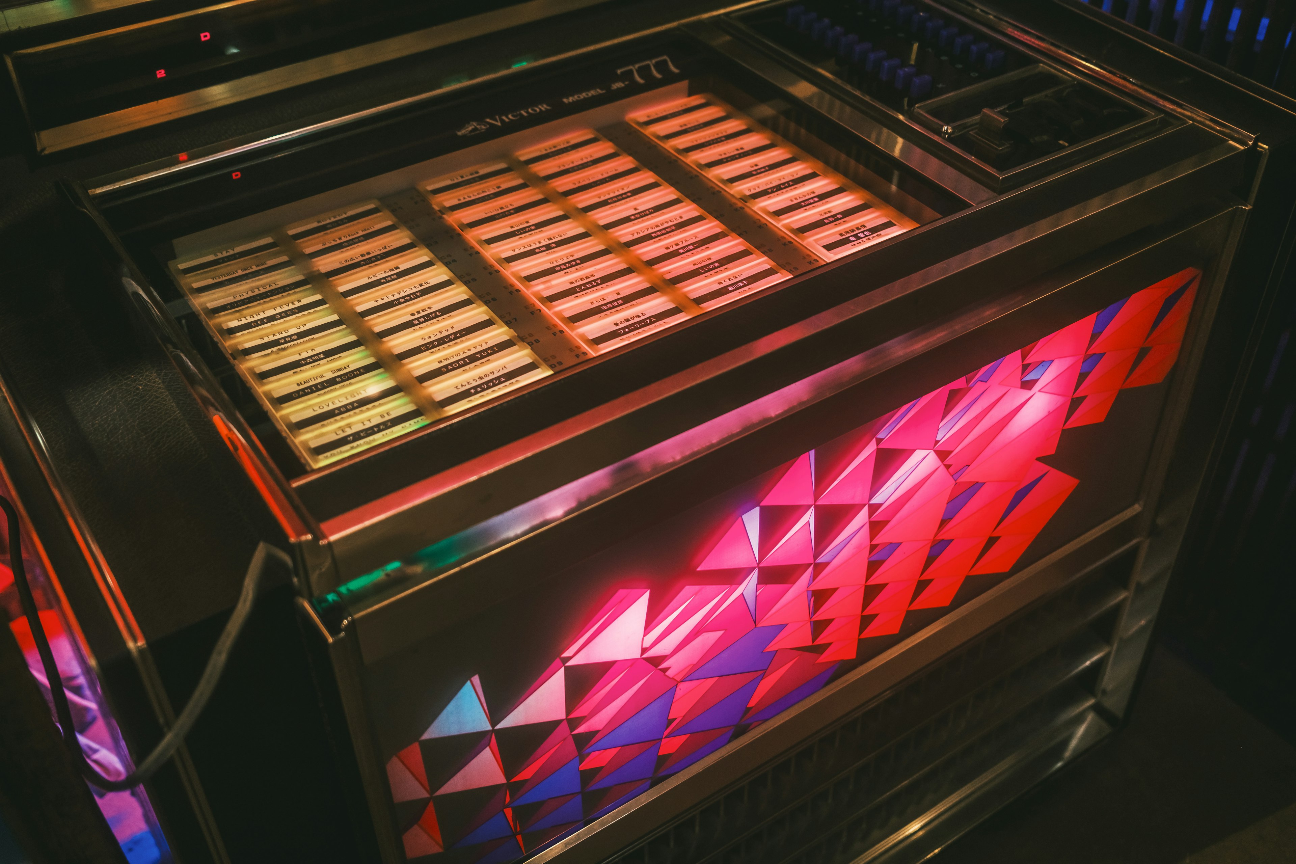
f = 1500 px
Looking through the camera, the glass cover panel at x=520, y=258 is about 1.20 m away.
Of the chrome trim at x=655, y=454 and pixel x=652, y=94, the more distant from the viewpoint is pixel x=652, y=94.
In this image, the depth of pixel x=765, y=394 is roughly 1.09 m.
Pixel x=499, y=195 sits 1.26 m from the camera.
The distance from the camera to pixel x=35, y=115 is 1.18 m.
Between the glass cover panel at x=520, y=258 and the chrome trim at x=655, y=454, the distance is 0.23 m.
